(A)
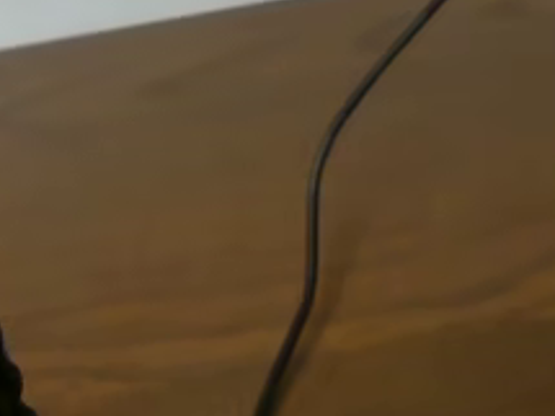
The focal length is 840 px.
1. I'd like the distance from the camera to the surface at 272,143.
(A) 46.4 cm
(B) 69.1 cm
(A) 46.4 cm
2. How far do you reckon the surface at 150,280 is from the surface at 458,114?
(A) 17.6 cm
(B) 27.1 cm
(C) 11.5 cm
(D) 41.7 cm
(A) 17.6 cm
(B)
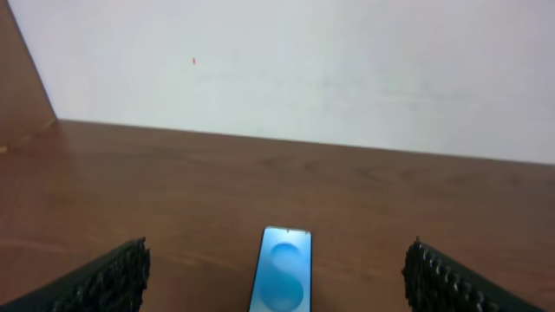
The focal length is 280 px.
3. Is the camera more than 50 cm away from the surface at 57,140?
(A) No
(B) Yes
(B) Yes
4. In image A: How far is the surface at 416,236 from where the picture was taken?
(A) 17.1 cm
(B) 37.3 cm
(B) 37.3 cm
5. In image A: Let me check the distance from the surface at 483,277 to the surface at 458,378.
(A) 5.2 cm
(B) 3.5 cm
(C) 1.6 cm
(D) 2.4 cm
(A) 5.2 cm
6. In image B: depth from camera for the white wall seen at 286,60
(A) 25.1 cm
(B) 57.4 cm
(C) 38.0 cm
(B) 57.4 cm
